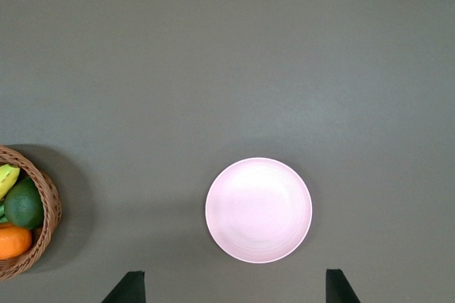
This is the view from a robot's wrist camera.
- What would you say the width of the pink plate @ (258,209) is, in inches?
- 7.7 in
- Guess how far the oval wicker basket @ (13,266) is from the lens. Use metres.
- 0.534 m
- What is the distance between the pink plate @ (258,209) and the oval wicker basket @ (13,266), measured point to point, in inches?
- 17.4 in
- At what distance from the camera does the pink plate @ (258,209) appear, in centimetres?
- 58.4 cm
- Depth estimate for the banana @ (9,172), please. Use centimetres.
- 50.9 cm
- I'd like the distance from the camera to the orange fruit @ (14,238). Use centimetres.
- 53.0 cm
